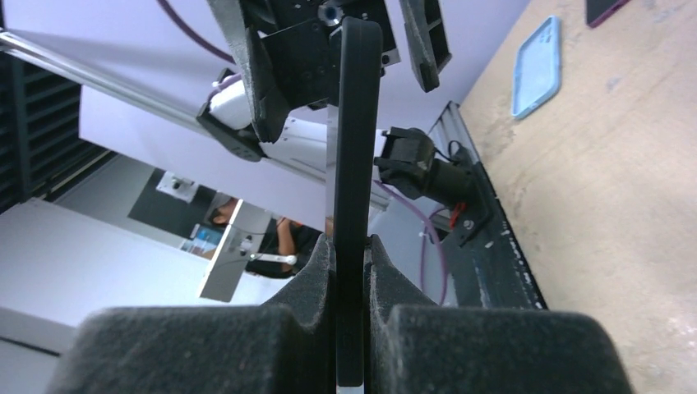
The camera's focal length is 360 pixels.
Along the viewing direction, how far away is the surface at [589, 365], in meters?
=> About 0.032 meters from the camera.
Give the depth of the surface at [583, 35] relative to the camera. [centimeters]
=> Around 44.3 centimeters.
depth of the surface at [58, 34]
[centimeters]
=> 74.6 centimeters.
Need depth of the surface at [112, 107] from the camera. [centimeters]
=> I'd say 100.8 centimeters.
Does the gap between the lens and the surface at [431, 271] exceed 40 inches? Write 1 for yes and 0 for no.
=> 0
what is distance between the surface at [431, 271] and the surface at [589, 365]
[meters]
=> approx 0.553 meters
